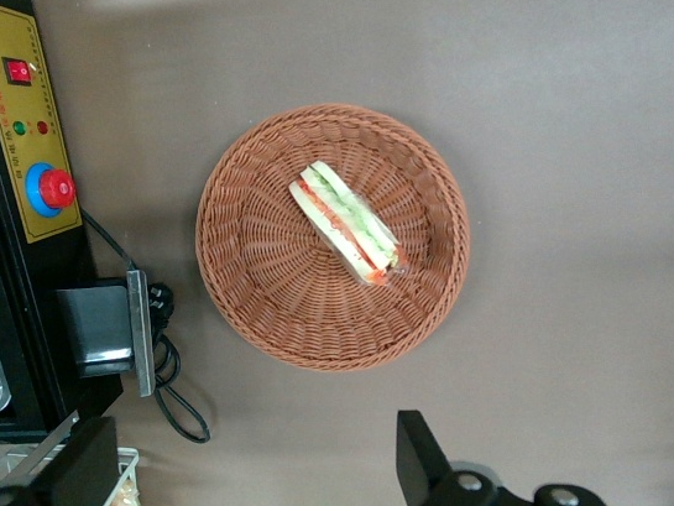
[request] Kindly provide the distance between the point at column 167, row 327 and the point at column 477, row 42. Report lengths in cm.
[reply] I get 49.3cm.
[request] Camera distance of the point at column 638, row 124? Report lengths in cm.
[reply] That's 50.8cm.
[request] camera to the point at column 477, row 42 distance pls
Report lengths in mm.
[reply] Estimated at 498mm.
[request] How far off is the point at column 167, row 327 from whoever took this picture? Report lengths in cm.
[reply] It's 61.1cm away.
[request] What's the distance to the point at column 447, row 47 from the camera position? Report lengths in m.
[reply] Roughly 0.502m.
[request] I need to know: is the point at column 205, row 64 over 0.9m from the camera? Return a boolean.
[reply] False
